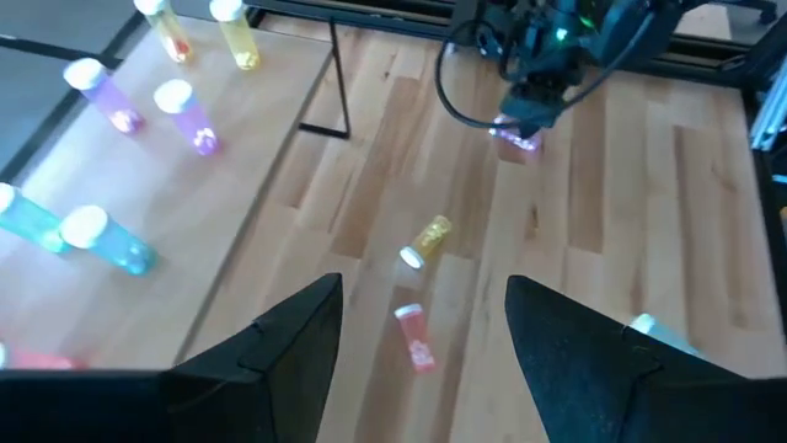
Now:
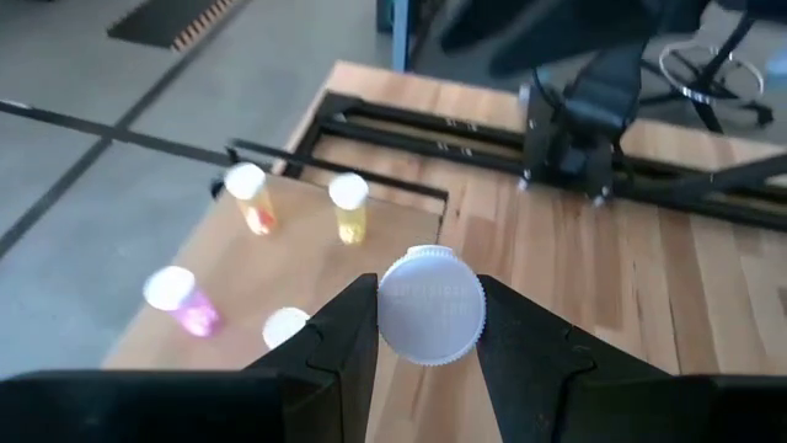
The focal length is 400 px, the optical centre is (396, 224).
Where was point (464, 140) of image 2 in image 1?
[398, 11]
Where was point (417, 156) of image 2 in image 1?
[354, 29]
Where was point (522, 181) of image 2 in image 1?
[450, 46]
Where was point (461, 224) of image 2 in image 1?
[389, 83]
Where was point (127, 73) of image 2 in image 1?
[107, 0]
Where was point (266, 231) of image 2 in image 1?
[182, 58]
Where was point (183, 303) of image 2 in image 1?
[97, 90]
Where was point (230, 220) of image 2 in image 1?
[153, 55]
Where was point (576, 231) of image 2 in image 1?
[495, 87]
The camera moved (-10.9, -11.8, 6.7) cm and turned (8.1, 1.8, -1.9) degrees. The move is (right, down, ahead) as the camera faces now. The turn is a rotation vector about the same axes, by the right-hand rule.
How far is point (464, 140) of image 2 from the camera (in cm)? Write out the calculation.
Match in image 1: (398, 11)
Lens distortion: small
Without the rotation = (398, 11) rotated by (-8.1, -1.8, 1.9) degrees = (391, 79)
Disparity in x = 391 - 464 = -73 px
Pixels from centre = 391 - 396 = -5 px
Depth = (focal length * move right - pixels from centre * move ahead) / disparity = (400 * (-10.9) - (-5) * 6.7) / (-73) = (-4360 - (-33.5)) / (-73) = -4326.5 / (-73) = 59.3 cm
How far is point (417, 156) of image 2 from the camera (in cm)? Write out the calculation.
Match in image 1: (354, 29)
Lens distortion: small
Without the rotation = (354, 29) rotated by (-8.1, -1.8, 1.9) degrees = (349, 93)
Disparity in x = 349 - 417 = -68 px
Pixels from centre = 349 - 396 = -47 px
Depth = (focal length * move right - pixels from centre * move ahead) / disparity = (400 * (-10.9) - (-47) * 6.7) / (-68) = (-4360 - (-314.9)) / (-68) = -4045.1 / (-68) = 59.5 cm
